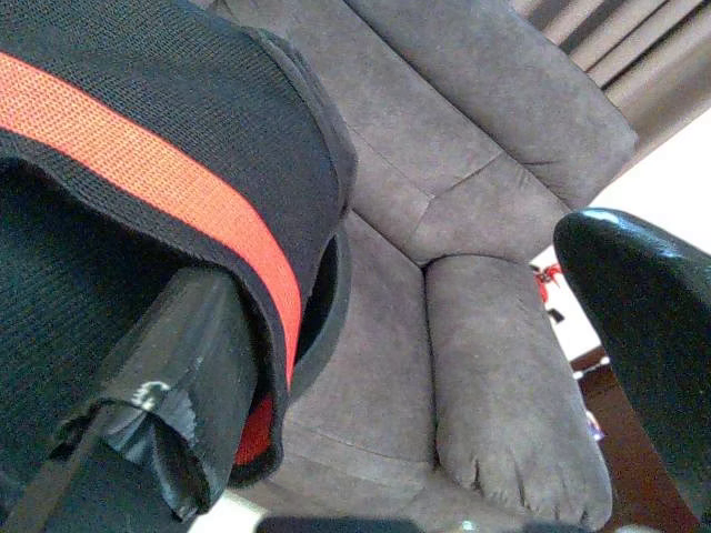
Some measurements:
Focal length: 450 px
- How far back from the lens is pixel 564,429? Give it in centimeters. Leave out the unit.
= 68.5
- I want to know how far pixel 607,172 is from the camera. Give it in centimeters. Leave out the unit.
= 98.7
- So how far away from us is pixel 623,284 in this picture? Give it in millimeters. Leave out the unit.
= 80
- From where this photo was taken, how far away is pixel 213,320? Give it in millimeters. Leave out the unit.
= 65
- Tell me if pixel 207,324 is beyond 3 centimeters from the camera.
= Yes
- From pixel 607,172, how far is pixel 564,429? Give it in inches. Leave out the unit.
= 23.2
